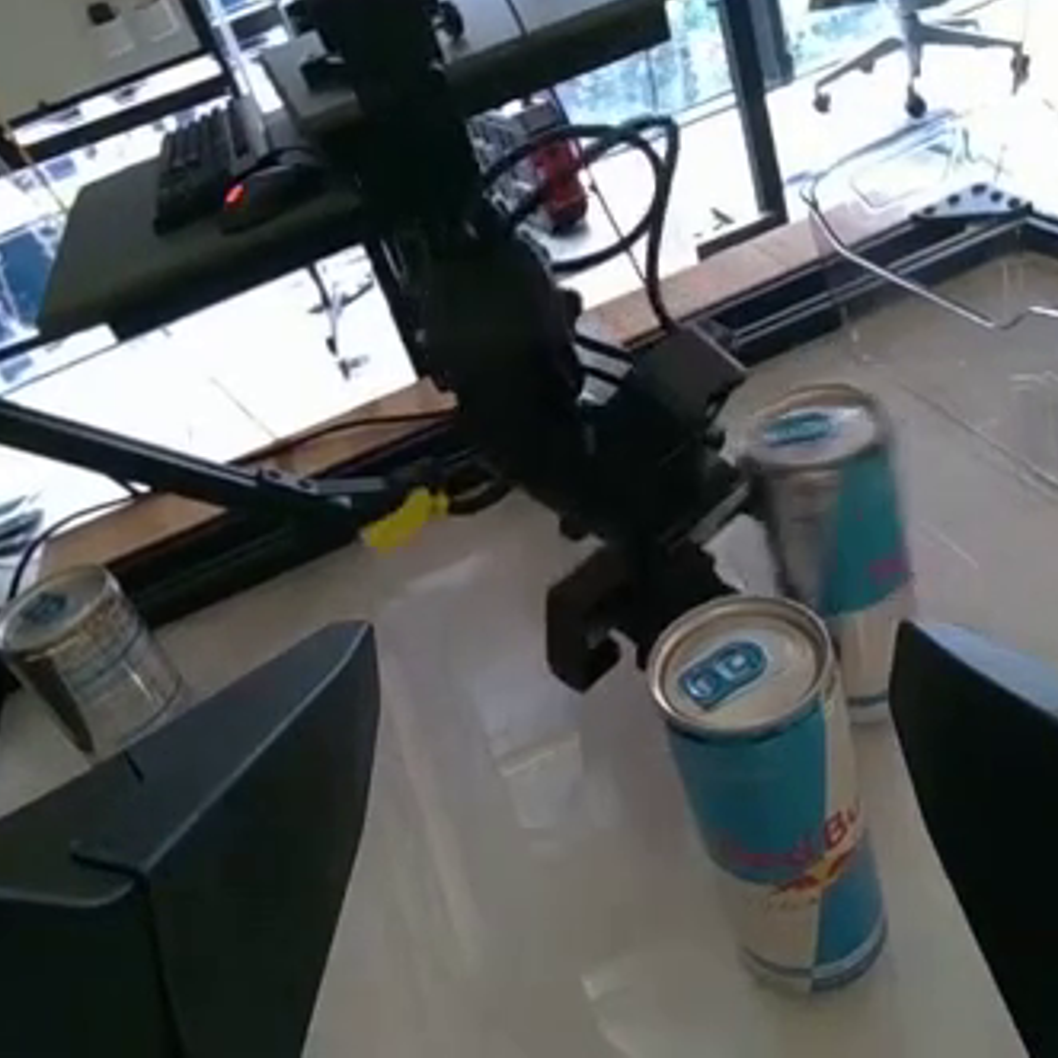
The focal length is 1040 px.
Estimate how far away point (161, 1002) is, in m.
0.061
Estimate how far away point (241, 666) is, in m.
0.586
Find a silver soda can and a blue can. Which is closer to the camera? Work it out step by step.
Silver soda can: pixel (819, 439), depth ≈ 36.5 cm
Blue can: pixel (746, 692), depth ≈ 28.3 cm
Compare the depths: 28.3 < 36.5
Closer to the camera: blue can
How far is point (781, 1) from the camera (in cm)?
326.9
